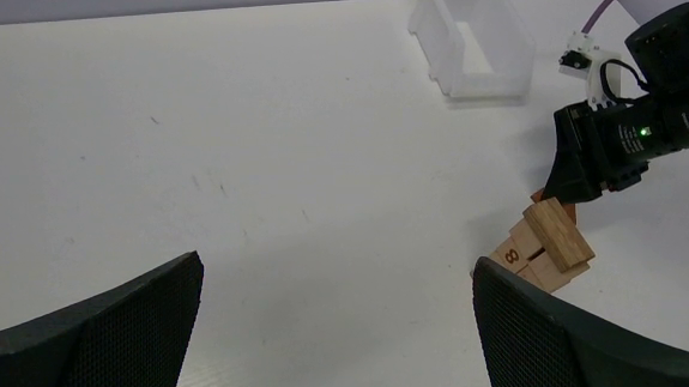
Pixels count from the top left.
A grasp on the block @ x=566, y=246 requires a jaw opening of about 3 centimeters.
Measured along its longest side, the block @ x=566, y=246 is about 6 centimeters.
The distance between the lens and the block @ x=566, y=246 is 38 centimeters.
